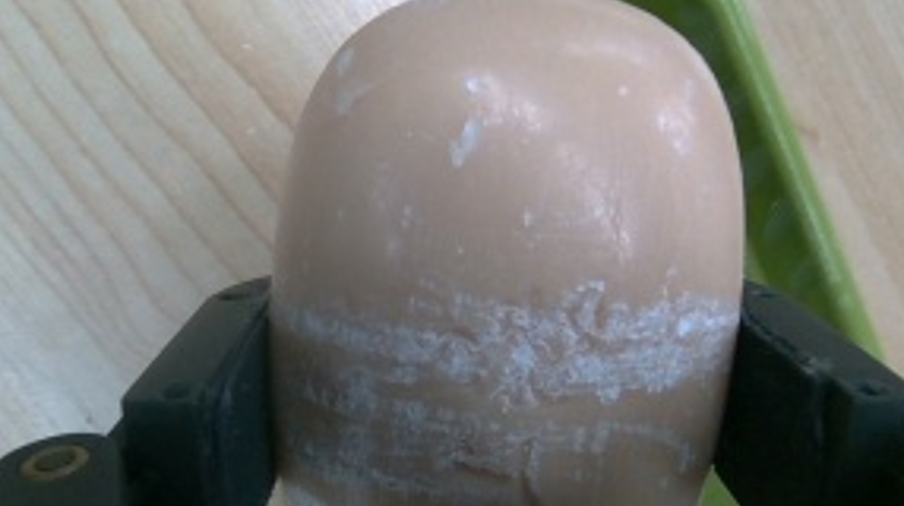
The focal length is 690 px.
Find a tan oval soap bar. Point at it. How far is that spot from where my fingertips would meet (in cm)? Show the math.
Where the fingertips would meet: at (504, 356), depth: about 11.2 cm
Tan oval soap bar: at (504, 295), depth: about 6.9 cm
Ahead = object depth - fingertip depth = 6.9 - 11.2 = -4.3 cm
Right of the fingertips: about -0.4 cm
Down from the fingertips: about -0.9 cm
Straight-line distance = sqrt(ahead^2 + right^2 + down^2) = sqrt((-4.3)^2 + (-0.4)^2 + (-0.9)^2) = 4.4 cm
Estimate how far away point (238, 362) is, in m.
0.076
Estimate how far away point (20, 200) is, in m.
0.158
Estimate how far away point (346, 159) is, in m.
0.070
